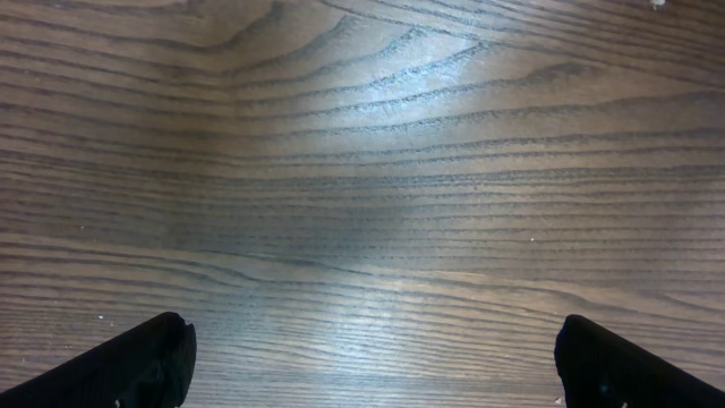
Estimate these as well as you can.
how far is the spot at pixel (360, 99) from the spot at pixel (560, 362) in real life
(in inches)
5.2 inches
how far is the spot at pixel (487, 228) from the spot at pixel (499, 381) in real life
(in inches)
4.3 inches
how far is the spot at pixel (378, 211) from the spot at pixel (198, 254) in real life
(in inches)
3.7 inches
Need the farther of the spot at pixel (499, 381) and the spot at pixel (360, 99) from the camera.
The spot at pixel (499, 381)
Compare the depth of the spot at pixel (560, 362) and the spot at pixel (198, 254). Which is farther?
The spot at pixel (198, 254)
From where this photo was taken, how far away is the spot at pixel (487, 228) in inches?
8.0 inches
